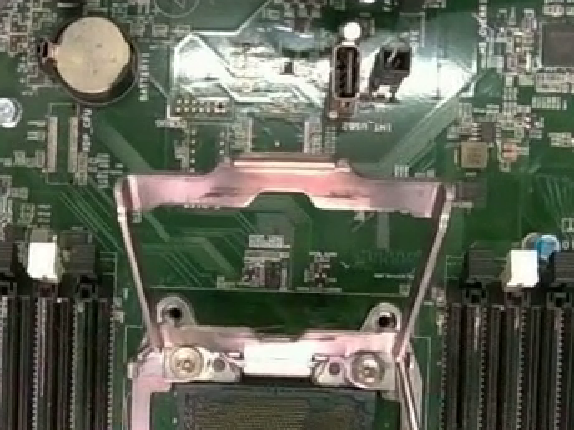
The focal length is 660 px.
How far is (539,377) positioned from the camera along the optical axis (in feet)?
0.549

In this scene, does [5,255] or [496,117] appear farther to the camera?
[496,117]

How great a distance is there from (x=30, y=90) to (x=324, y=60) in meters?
0.079

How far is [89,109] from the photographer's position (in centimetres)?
17.8

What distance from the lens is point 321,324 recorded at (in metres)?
0.172

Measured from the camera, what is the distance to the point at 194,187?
121 mm

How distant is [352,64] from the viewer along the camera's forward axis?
0.556ft

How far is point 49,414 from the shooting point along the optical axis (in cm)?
16.3

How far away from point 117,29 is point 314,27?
5.1 centimetres

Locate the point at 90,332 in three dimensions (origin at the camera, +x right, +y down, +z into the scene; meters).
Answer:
(-0.051, 0.030, 0.167)

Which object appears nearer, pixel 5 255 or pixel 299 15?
pixel 5 255

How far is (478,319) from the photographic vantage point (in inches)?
6.68

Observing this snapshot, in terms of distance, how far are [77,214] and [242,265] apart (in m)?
0.046

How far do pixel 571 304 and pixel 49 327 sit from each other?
0.430 ft

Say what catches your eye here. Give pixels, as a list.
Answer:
- cover [282, 184]

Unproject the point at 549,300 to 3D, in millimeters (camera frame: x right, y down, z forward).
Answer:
(63, 21, 160)

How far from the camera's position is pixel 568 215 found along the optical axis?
0.176 m

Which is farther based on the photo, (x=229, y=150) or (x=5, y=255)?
(x=229, y=150)
